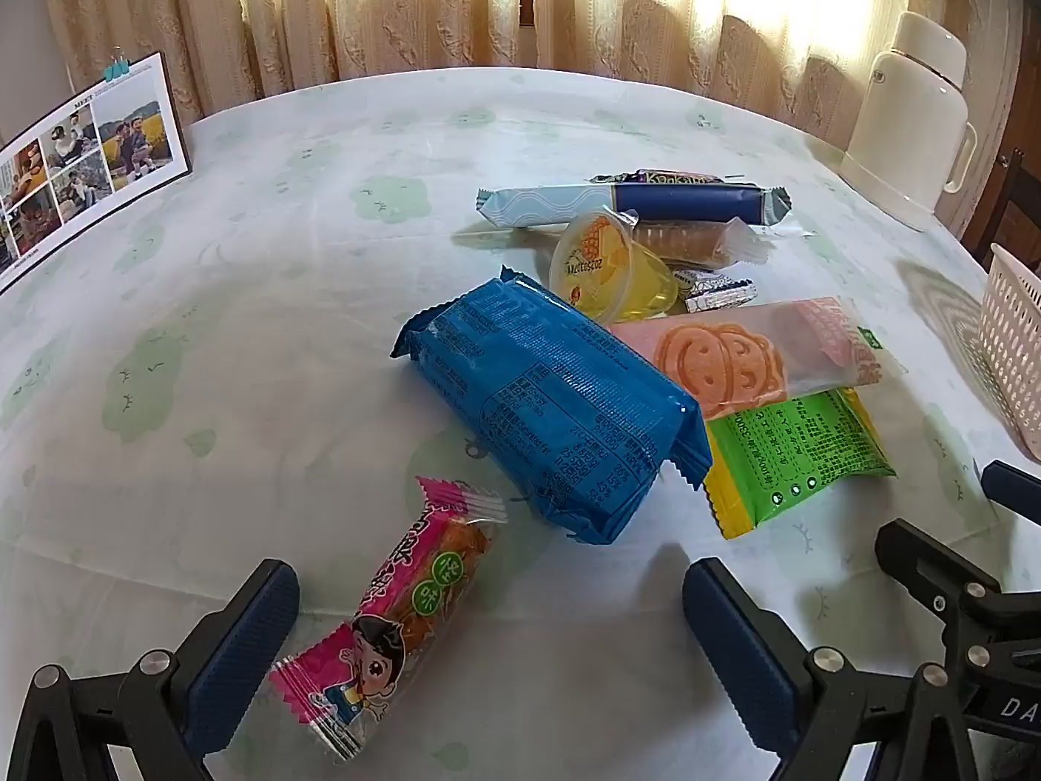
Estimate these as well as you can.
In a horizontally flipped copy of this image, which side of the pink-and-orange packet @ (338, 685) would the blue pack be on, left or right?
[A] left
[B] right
A
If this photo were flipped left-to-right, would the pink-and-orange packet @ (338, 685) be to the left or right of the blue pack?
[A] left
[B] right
B
